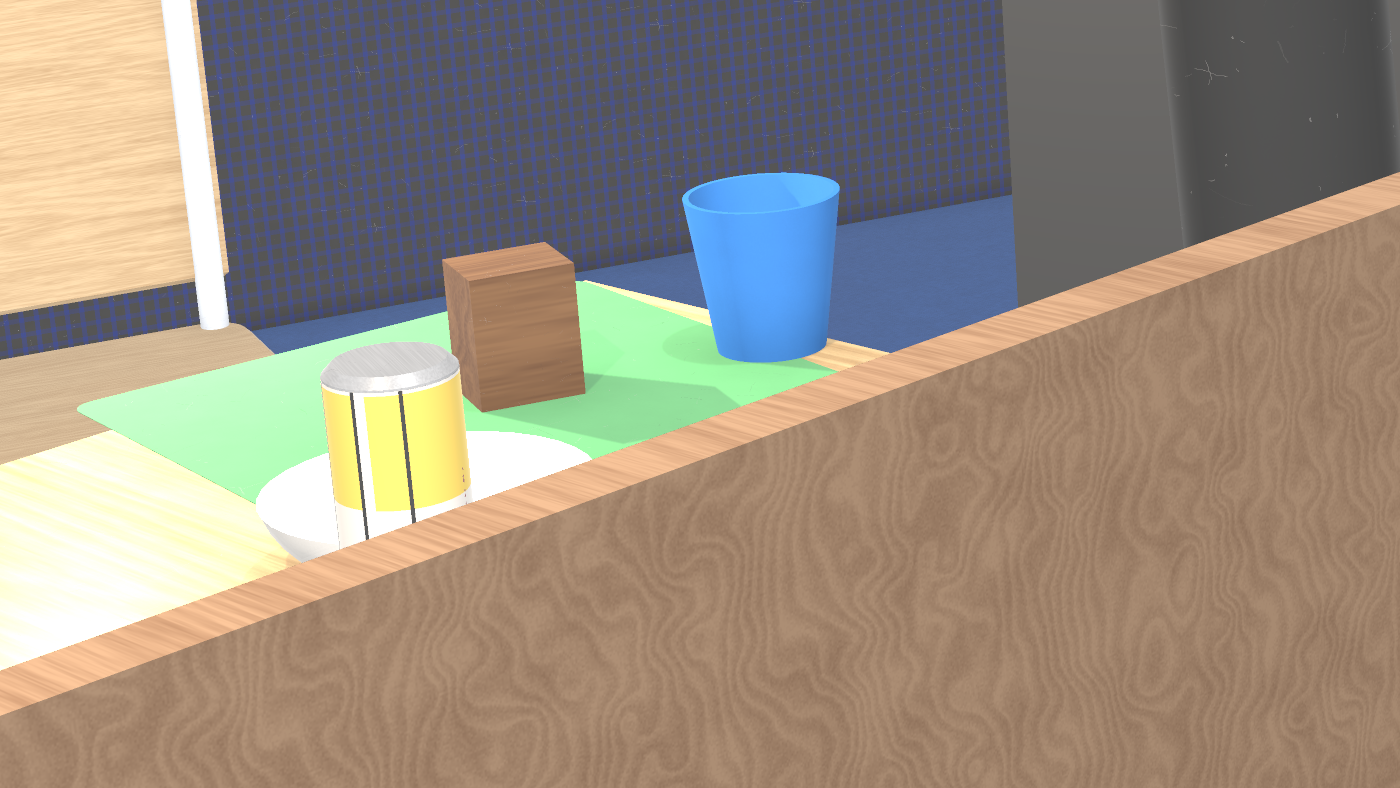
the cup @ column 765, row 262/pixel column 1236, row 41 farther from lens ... the cup @ column 765, row 262
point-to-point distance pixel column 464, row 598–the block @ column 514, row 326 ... 1.01 meters
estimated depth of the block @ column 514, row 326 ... 1.75 meters
